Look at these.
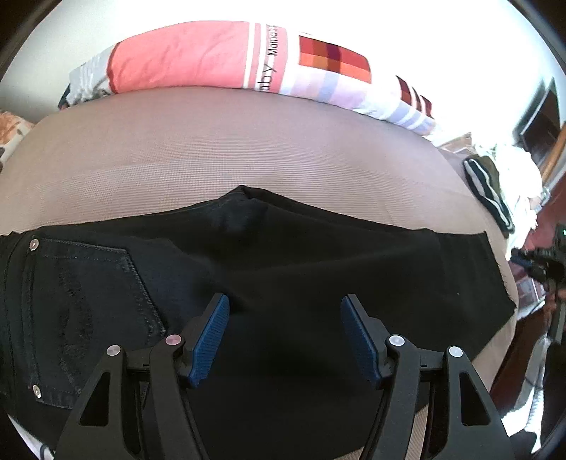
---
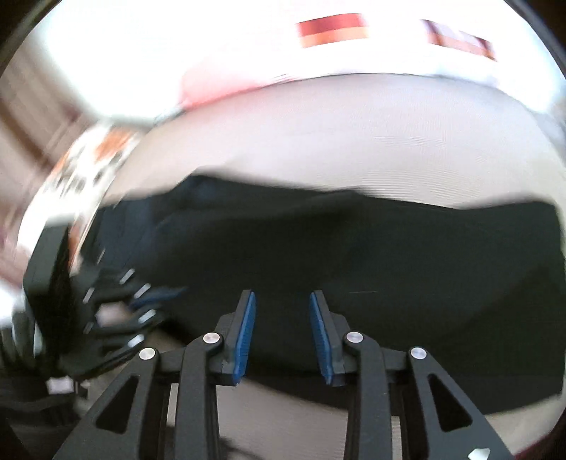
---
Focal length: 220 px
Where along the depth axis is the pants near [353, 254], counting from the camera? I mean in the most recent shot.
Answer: 17.9 cm
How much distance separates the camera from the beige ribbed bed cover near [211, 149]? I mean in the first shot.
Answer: 23.9 cm
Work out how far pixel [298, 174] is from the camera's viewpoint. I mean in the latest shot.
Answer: 25.9 cm
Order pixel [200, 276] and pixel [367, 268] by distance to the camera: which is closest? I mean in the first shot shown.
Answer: Pixel [200, 276]
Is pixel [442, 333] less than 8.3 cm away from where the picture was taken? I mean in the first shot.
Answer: No
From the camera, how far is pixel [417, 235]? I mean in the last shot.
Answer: 16.7 cm
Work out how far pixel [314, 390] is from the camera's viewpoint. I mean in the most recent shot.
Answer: 13.9 cm
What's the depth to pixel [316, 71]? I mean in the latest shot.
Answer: 36.6 cm
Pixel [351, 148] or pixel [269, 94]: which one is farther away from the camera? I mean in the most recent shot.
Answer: Pixel [269, 94]
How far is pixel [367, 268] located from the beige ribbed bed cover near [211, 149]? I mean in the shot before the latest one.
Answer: 21.8 cm
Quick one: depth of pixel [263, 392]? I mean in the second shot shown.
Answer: 15.1 cm
